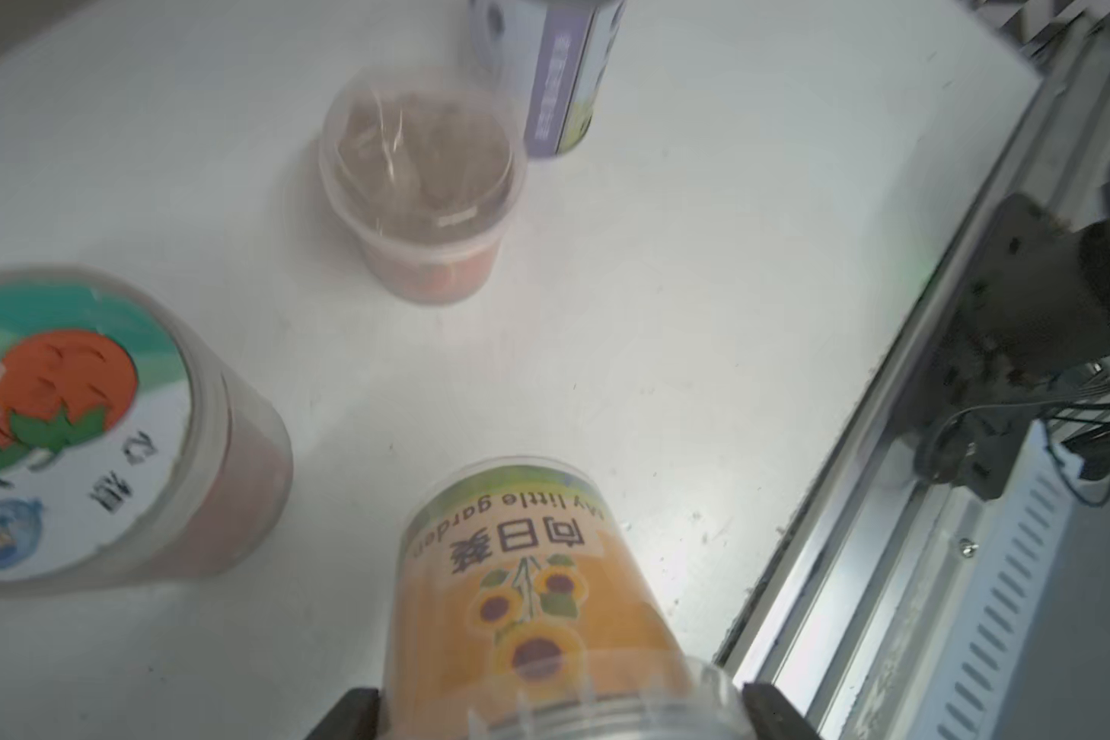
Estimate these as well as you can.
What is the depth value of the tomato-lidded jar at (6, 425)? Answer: 13.4cm.
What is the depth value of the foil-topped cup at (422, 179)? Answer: 20.2cm.
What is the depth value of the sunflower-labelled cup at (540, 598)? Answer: 8.1cm.
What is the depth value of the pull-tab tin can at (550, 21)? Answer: 21.5cm.
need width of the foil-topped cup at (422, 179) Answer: 7.9cm.
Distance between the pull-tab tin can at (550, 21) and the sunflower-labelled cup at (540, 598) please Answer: 22.5cm.
